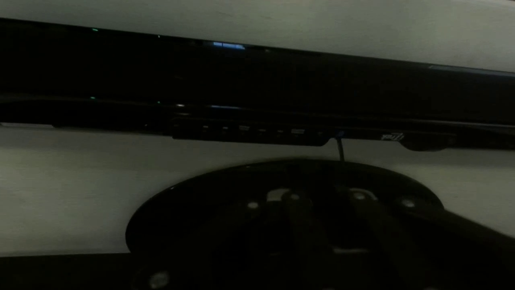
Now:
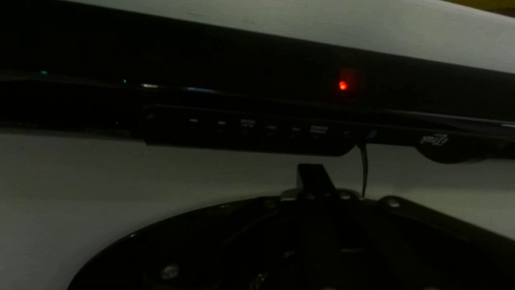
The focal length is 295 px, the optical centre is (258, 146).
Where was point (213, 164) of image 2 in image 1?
hidden
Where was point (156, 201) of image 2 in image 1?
[190, 160]
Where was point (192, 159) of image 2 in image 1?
hidden
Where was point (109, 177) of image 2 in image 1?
[154, 141]
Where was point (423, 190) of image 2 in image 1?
[415, 156]
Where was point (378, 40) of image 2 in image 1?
[378, 27]
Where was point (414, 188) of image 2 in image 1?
[407, 154]
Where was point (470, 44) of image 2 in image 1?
[466, 28]
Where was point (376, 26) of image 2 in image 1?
[376, 15]
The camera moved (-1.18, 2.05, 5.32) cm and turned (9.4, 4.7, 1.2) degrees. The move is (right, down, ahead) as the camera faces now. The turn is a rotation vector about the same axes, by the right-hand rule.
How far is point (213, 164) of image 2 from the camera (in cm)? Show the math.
Same point in image 1: hidden, so can't triangulate
Depth ≈ 24.6 cm
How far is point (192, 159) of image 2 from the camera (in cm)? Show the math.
Same point in image 1: hidden, so can't triangulate
Depth ≈ 24.1 cm
